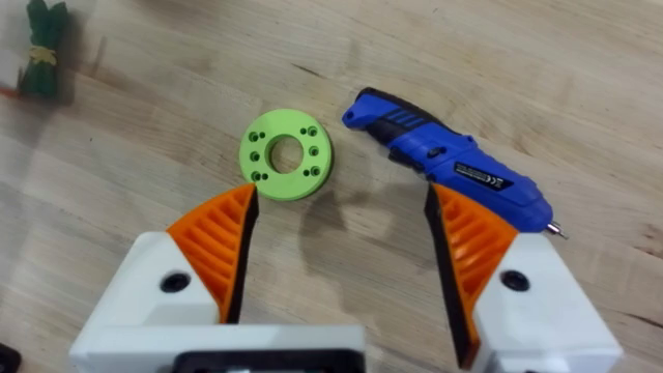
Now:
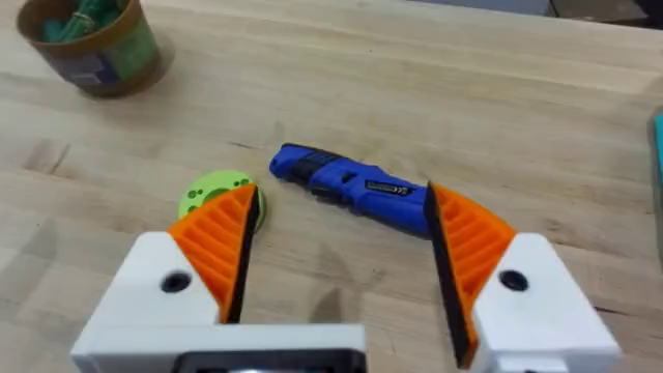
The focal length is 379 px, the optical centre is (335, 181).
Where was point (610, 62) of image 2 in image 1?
out of view
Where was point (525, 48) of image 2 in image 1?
out of view
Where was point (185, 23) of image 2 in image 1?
out of view
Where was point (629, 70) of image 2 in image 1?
out of view
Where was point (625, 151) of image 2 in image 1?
out of view
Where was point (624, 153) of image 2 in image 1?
out of view
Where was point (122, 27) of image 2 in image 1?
out of view
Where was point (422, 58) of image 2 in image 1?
out of view
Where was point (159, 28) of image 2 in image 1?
out of view
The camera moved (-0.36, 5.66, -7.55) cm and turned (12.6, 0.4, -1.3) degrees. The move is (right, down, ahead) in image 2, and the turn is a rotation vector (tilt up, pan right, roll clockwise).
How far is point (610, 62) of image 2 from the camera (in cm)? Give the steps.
Same point in image 1: out of view, so can't triangulate
Depth ≈ 45.6 cm
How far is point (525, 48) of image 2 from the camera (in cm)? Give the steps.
Same point in image 1: out of view, so can't triangulate
Depth ≈ 46.8 cm
